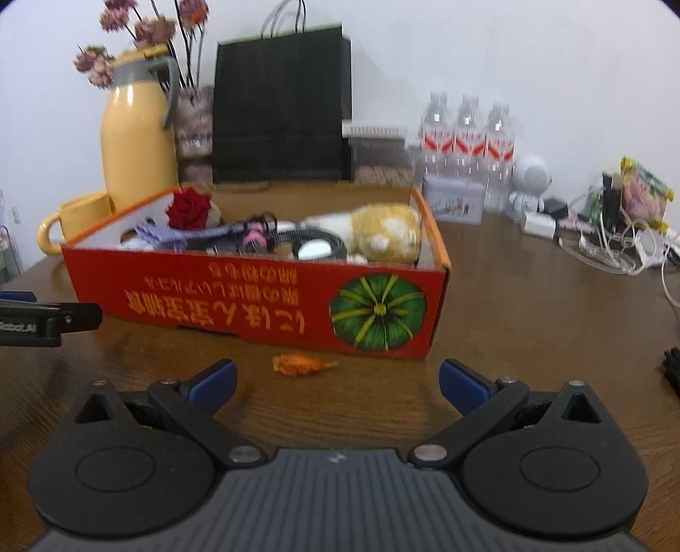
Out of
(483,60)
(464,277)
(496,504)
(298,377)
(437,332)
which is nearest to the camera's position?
(496,504)

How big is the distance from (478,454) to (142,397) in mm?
91

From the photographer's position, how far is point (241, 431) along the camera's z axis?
0.512 feet

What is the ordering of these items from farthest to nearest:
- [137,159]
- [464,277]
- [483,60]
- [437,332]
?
[483,60], [137,159], [464,277], [437,332]

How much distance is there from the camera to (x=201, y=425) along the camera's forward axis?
0.064 meters

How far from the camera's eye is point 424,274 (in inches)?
6.88

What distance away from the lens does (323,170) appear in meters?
0.517

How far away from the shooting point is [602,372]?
18.4cm

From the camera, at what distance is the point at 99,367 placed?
183 millimetres

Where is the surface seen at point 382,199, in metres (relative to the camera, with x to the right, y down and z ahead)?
(0.053, -0.104, 0.377)

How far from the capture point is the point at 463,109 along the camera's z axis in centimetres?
50.6

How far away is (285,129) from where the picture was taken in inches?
19.61

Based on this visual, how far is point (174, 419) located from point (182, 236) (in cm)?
23.4

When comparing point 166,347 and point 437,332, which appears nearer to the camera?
point 166,347

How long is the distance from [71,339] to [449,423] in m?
0.307

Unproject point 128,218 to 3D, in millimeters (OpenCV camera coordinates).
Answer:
(-242, -76, 301)

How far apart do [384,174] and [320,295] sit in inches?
14.62

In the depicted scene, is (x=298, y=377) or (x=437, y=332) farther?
(x=437, y=332)

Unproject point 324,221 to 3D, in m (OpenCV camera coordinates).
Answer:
(-0.015, -0.063, 0.311)

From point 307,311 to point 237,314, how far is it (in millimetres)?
50

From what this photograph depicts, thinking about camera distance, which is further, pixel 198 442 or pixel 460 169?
pixel 460 169

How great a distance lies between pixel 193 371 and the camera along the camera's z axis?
192mm

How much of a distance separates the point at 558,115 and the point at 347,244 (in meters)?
0.573
